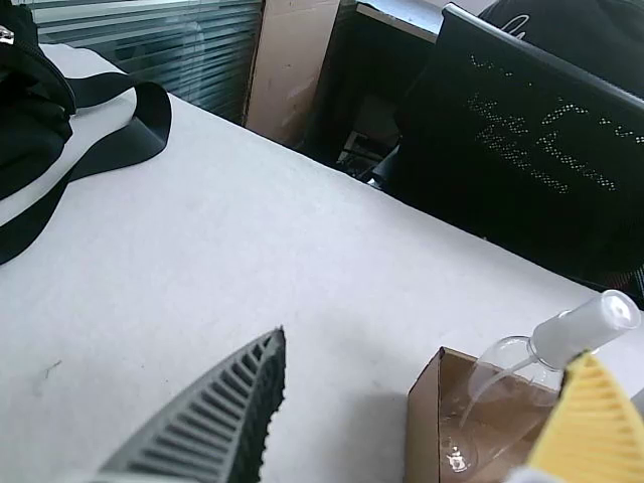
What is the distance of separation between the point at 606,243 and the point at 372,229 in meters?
0.347

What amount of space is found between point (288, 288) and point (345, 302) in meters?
0.050

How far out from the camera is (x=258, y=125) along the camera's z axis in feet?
4.507

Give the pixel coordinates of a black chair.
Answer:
[524,152]

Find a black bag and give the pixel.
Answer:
(31, 111)

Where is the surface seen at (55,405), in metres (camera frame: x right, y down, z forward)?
(-0.147, 0.089, 0.251)

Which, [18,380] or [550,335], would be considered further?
[18,380]

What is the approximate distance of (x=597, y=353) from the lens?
0.422 meters

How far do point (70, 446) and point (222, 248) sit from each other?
0.616 feet

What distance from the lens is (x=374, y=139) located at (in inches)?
79.77

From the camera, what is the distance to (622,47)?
2.283 feet

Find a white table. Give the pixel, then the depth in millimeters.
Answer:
(181, 273), 352 millimeters

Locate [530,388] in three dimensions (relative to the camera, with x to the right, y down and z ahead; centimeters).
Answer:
(10.2, 7.1, 22.3)

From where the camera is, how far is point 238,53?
3.766 ft

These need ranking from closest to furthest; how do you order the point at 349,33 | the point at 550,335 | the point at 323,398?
the point at 550,335 → the point at 323,398 → the point at 349,33

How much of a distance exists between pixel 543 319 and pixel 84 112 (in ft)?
1.687

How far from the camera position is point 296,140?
5.811 feet

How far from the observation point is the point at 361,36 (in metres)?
1.820

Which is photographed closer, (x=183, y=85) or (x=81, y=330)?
(x=81, y=330)

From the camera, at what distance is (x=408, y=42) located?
1763mm
